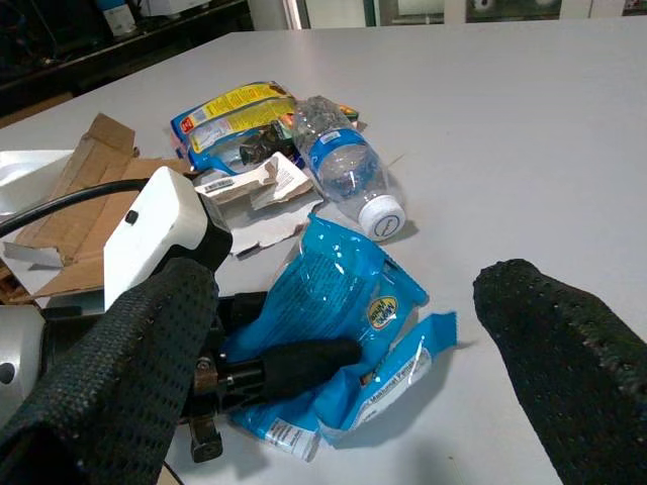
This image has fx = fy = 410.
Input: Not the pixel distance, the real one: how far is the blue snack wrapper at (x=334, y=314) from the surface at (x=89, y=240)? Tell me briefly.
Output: About 10.3 inches.
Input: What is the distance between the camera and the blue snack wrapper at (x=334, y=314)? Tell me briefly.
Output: Somewhere near 8.0 inches.
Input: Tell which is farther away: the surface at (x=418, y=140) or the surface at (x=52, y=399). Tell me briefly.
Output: Looks like the surface at (x=418, y=140).
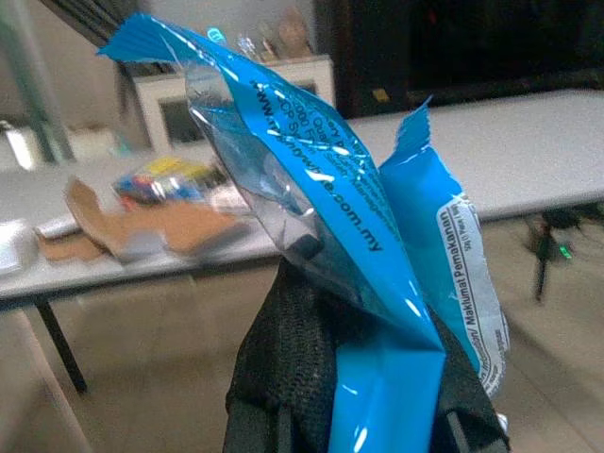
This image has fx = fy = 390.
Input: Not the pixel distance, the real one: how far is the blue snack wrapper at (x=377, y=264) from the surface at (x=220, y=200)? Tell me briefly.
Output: About 17.9 inches.
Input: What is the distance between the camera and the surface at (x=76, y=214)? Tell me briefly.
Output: Somewhere near 16.5 inches.
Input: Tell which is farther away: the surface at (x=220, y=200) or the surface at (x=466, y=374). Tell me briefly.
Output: Looks like the surface at (x=220, y=200).
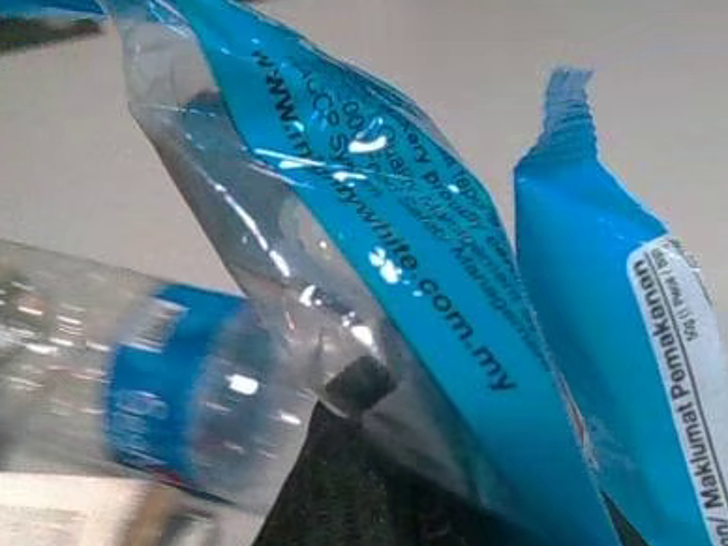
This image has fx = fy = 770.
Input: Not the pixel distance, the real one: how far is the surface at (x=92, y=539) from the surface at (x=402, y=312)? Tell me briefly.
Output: About 5.1 inches.
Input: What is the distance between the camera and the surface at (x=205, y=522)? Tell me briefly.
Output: Somewhere near 7.3 inches.
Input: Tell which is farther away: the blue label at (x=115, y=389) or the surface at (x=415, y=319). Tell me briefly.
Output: Looks like the blue label at (x=115, y=389).
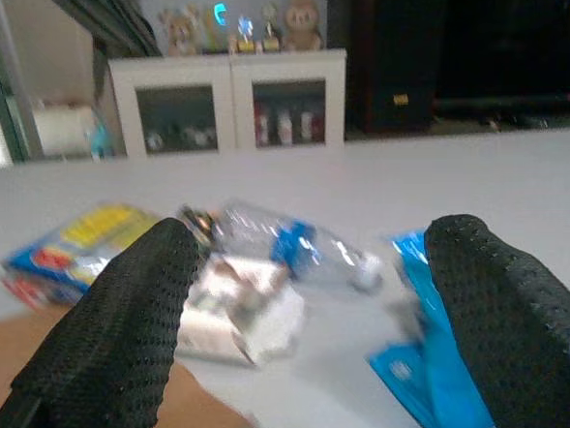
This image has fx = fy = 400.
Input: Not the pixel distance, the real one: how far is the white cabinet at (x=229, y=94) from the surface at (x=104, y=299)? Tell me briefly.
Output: About 47.6 inches.
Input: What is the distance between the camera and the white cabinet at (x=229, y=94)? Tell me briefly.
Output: Somewhere near 47.3 inches.
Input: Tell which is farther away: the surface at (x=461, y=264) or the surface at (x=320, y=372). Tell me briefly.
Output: Looks like the surface at (x=320, y=372).
